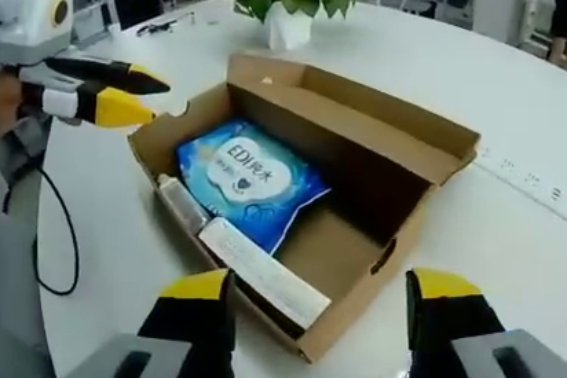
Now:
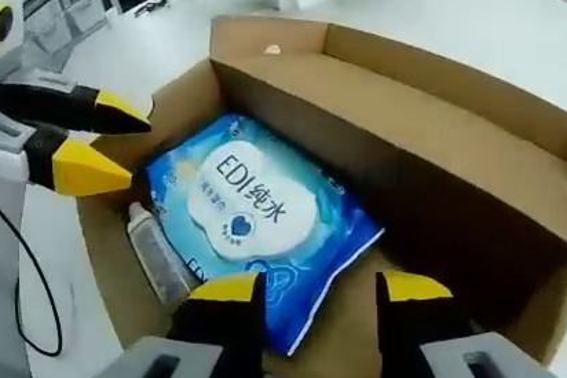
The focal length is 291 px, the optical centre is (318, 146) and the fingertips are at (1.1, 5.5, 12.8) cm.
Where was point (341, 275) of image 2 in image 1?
[302, 210]
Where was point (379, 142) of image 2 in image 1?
[328, 134]
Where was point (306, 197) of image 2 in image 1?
[284, 169]
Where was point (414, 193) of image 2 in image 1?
[346, 162]
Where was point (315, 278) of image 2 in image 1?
[288, 213]
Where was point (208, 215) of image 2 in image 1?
[221, 178]
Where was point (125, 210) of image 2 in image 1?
[156, 178]
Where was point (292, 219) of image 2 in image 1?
[275, 180]
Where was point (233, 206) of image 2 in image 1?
[238, 173]
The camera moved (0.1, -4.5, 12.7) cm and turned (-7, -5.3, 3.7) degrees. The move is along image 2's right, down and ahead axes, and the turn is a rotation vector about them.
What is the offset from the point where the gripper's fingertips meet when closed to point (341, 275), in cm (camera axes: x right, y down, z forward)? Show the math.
Match in image 1: (302, 210)
Lens distortion: too large to triangulate
Estimated depth ≈ 17.5 cm
Right of the camera ≈ 1.5 cm
Down from the camera ≈ 8.4 cm
From the fingertips = (right, down, depth) - fingertips = (1.5, 8.4, 17.5) - (1.1, 5.5, 12.8) = (0.4, 2.9, 4.7) cm
Would the fingertips close on that exact spot? no
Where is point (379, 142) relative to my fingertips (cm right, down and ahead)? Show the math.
Match in image 1: (328, 134)
Lens distortion: small
Without the rotation = (328, 134) rotated by (7, 5.3, -3.7) degrees = (353, 96)
Shift in y = 96 - 142 = -46 px
Pixels from centre = 96 - 146 = -50 px
Depth = (focal length · move down - pixels from centre · move ahead) / shift = (291 · (-4.5) - (-50) · 12.7) / (-46) = (-1309.5 - (-635)) / (-46) = -674.5 / (-46) = 14.7 cm
Right of the camera = (x - centre x) · depth / focal length = (379 - 318) · 14.7 / 291 = 3.1 cm
Down from the camera = (y - centre y) · depth / focal length = (142 - 146) · 14.7 / 291 = -0.2 cm
From the fingertips = (right, down, depth) - fingertips = (3.1, -0.2, 14.7) - (1.1, 5.5, 12.8) = (2.0, -5.7, 1.9) cm
Would the fingertips close on that exact spot? no
